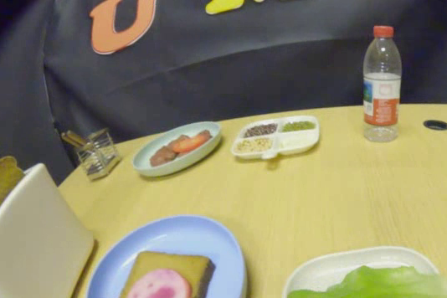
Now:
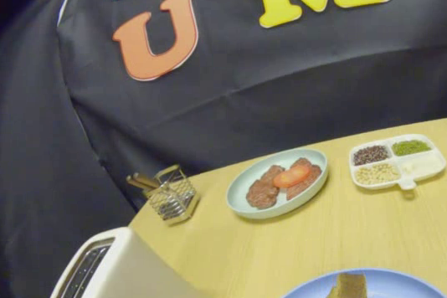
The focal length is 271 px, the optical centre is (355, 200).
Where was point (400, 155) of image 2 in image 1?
[284, 132]
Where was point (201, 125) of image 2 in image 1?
[141, 96]
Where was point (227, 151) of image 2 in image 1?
[158, 123]
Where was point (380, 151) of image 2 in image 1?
[269, 128]
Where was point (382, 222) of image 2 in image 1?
[235, 186]
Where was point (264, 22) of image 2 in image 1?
[209, 9]
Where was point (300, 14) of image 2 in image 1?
[241, 3]
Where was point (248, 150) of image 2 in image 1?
[175, 122]
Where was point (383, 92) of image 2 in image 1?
[301, 78]
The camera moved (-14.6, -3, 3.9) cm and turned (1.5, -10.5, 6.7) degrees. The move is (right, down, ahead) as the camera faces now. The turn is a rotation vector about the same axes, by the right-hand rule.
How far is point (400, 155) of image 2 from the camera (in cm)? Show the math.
Same point in image 1: (284, 132)
Lens distortion: too large to triangulate
Estimated depth ~ 48.7 cm
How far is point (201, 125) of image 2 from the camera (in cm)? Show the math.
Same point in image 1: (141, 96)
Lens distortion: too large to triangulate
Estimated depth ~ 66.5 cm
